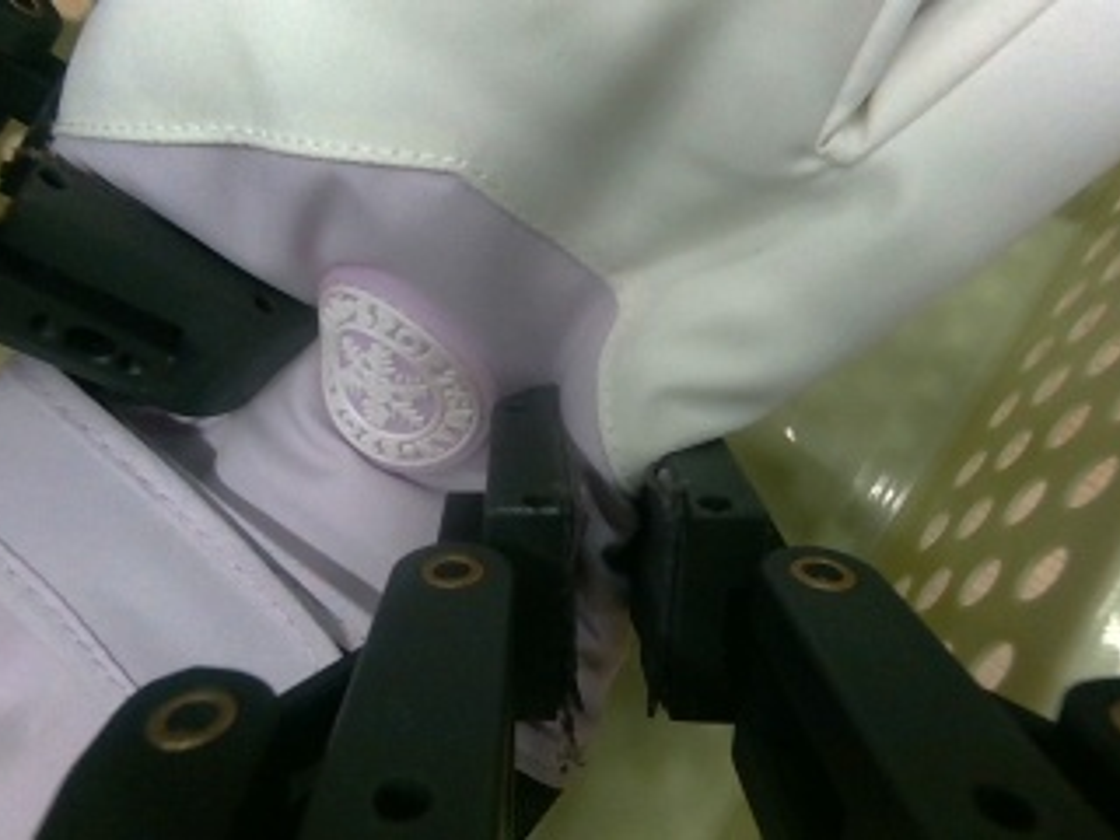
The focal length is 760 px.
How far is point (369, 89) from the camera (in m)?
0.075
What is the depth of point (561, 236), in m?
0.081
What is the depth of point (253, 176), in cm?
8.1
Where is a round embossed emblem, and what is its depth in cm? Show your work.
Location: (397, 372)
Endpoints: (318, 303), (472, 456)
Span in pixels = √((472 − 318)² + (456 − 303)²) = 217 px
True span ≈ 2.7 cm
Depth = focal length × true span / span in pixels = 760 × 2.7 / 217 = 9.5 cm
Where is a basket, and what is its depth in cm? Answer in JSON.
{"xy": [1107, 351], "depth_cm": 12.7}
